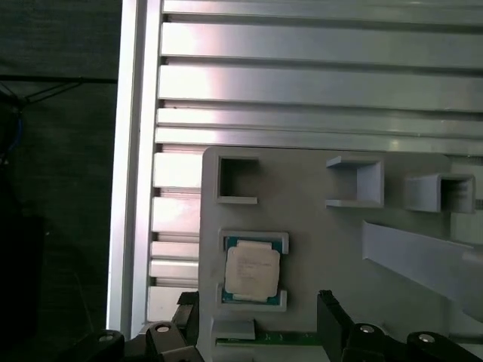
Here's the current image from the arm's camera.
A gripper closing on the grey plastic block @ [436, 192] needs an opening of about 2.8 cm.
